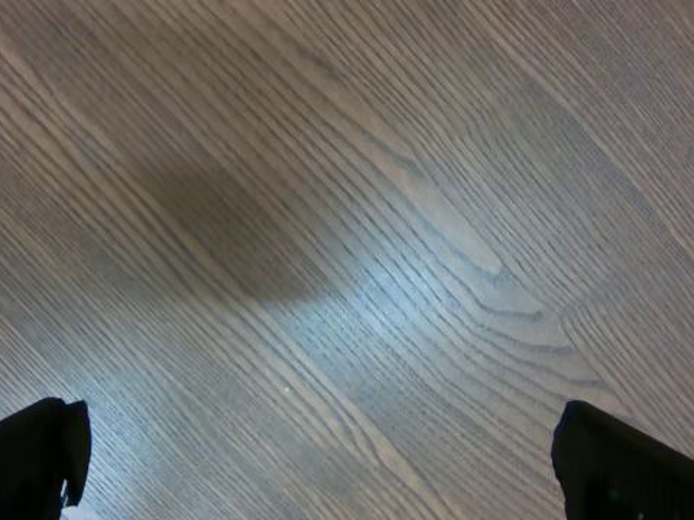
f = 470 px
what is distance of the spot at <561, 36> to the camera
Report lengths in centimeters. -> 28.2 centimeters
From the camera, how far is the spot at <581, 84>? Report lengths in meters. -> 0.286 meters
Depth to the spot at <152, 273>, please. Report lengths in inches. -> 10.2 inches
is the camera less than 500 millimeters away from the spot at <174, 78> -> yes
